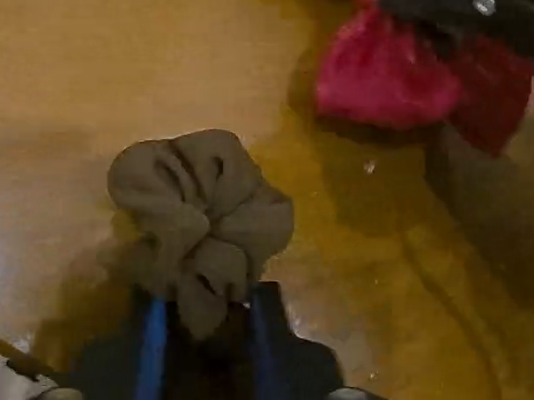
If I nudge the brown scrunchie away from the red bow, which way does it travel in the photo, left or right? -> Left
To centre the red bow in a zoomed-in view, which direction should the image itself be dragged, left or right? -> Left
